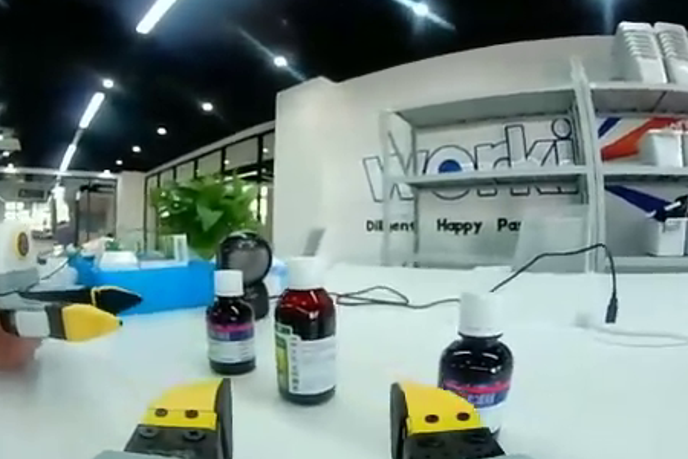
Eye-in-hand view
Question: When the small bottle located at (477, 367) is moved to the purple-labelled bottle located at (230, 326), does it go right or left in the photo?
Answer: left

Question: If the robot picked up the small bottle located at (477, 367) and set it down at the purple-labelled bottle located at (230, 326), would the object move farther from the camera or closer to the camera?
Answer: farther

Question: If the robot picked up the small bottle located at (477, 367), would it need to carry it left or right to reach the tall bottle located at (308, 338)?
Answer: left

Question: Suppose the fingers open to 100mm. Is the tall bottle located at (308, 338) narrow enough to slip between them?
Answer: yep

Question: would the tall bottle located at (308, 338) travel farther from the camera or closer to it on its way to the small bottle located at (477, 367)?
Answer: closer

